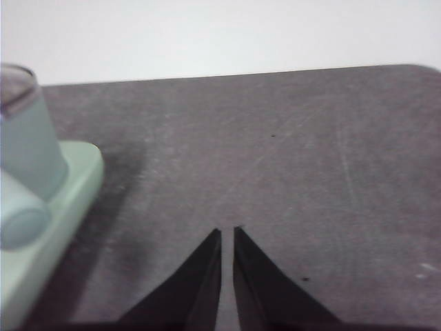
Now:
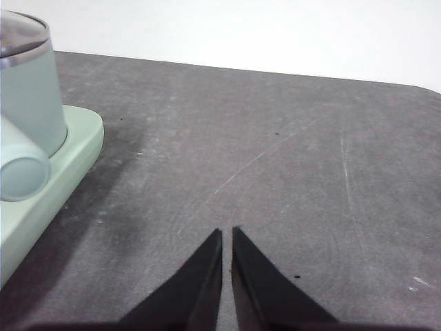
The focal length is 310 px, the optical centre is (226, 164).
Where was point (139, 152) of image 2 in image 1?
[140, 175]
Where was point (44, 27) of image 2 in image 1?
[30, 74]
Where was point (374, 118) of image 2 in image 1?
[369, 104]
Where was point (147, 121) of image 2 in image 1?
[145, 143]
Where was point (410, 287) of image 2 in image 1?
[418, 275]
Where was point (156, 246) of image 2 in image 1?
[165, 267]
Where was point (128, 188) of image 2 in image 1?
[133, 213]
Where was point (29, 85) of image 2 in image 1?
[22, 133]
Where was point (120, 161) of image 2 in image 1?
[123, 187]
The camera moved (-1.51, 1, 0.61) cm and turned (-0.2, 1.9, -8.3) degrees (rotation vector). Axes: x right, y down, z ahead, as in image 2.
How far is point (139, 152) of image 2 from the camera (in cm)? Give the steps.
Same point in image 1: (140, 175)
Lens distortion: small
Without the rotation = (140, 175) rotated by (0.2, -1.9, 8.3) degrees = (128, 161)
Shift in x = 128 - 139 = -11 px
Pixels from centre = 128 - 226 = -98 px
Depth = (focal length · move right - pixels from centre · move ahead) / shift = (310 · (-1.51) - (-98) · 0.61) / (-11) = (-468.1 - (-59.78)) / (-11) = -408.32 / (-11) = 37.1 cm
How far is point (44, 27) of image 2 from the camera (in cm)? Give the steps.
Same point in image 1: (30, 74)
Lens distortion: small
Without the rotation = (30, 74) rotated by (0.2, -1.9, 8.3) degrees = (31, 42)
Shift in y = 42 - 27 = 15 px
Pixels from centre = 42 - 164 = -122 px
Depth = (focal length · move down - pixels from centre · move ahead) / shift = (310 · 1 - (-122) · 0.61) / 15 = (310 - (-74.42)) / 15 = 384.42 / 15 = 25.6 cm
